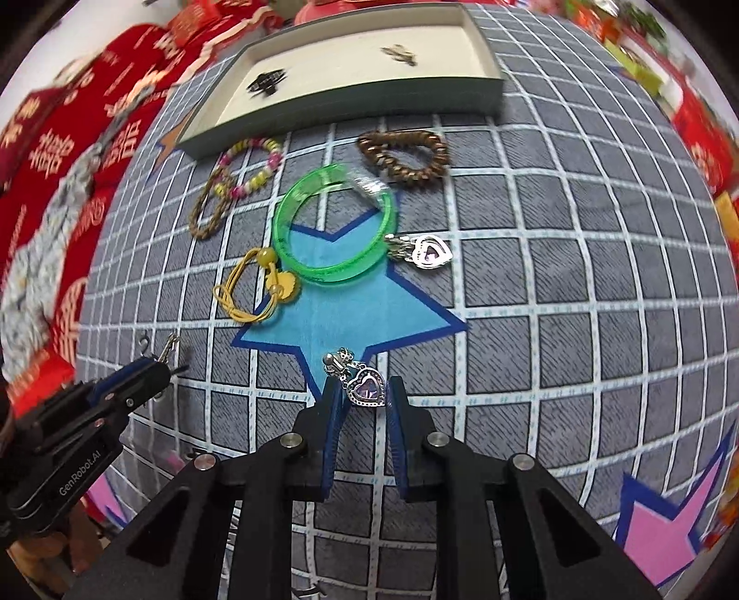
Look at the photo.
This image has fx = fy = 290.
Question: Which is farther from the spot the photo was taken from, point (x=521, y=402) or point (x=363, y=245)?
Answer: point (x=363, y=245)

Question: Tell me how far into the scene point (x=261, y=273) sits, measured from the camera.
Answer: approx. 17.1 cm

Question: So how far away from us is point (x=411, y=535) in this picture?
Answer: approx. 11.7 cm

